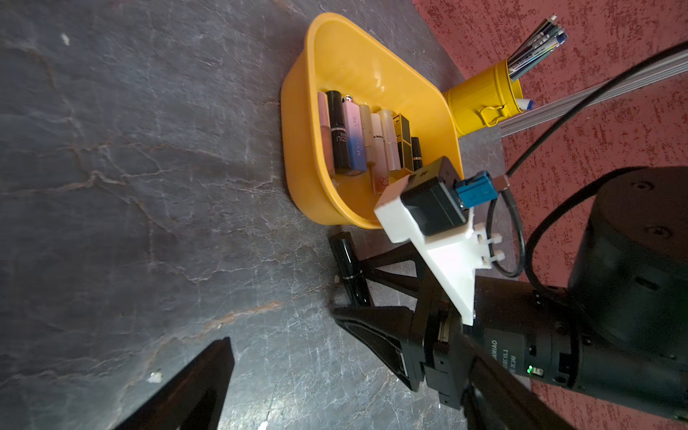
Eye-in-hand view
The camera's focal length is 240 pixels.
fingertips to the shallow orange-yellow plastic storage box located at (345, 61), forward component along the gripper's pointing direction only?
Answer: 0.206 meters
how far is the shallow orange-yellow plastic storage box located at (345, 61) off the gripper line vertically in the hand cam
Answer: up by 0.105 meters
